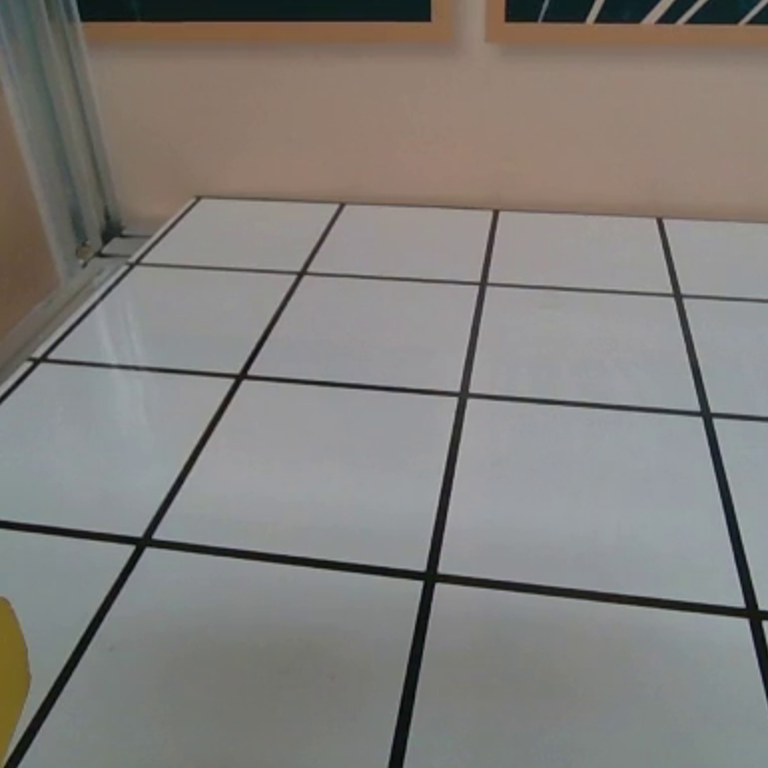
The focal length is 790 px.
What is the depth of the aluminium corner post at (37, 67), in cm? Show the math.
Physical size ~ 5.2 cm
Endpoints: (0, 78), (83, 54)
Size in the image = sqrt((83 - 0)**2 + (78 - 54)**2) = 86 px
Depth = focal length * physical size / size in the image = 790 * 5.2 / 86 = 47.8 cm
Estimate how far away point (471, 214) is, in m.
0.498
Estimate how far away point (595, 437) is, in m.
0.311
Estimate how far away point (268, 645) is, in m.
0.234
